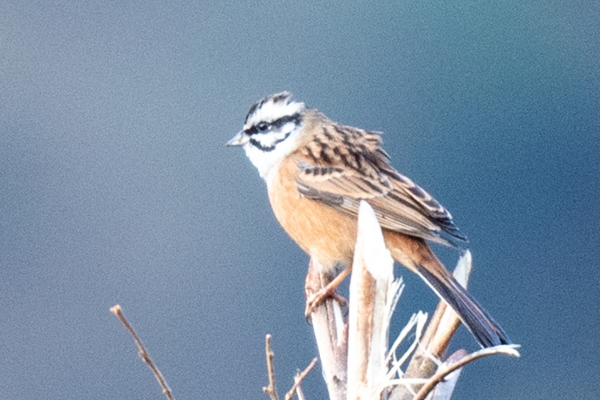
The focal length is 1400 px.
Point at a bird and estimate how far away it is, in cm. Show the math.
Location: (336, 190)
Edge pixels: (248, 112), (509, 341)
Size in pixels = √((509 − 248)² + (341 − 112)²) = 347 px
Real size ≈ 14.3 cm
Depth = focal length × real size ÷ size in pixels = 1400 × 14.3 ÷ 347 = 57.7 cm
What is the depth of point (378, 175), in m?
0.57
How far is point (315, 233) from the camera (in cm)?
57.5
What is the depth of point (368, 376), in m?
0.39
